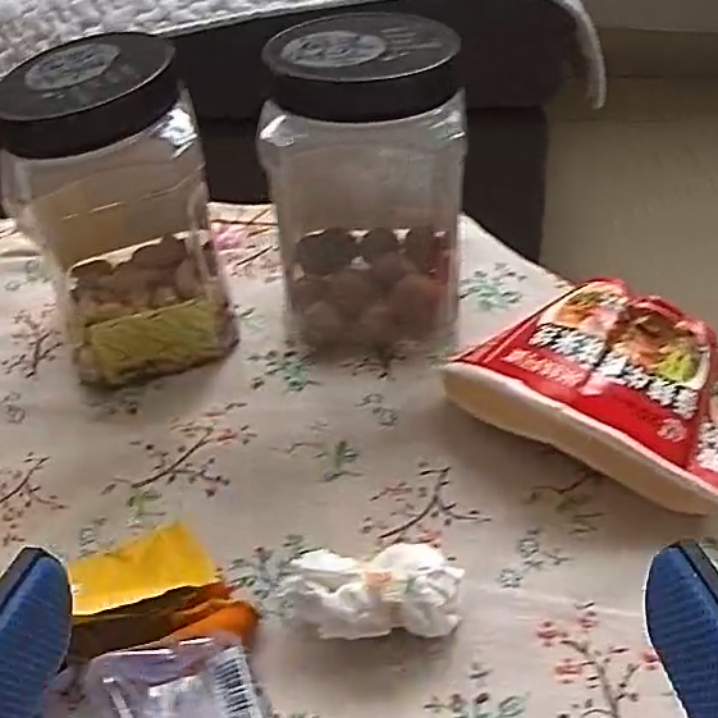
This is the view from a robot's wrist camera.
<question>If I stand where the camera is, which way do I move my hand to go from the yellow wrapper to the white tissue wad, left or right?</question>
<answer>right</answer>
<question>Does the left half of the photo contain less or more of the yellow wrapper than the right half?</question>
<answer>more</answer>
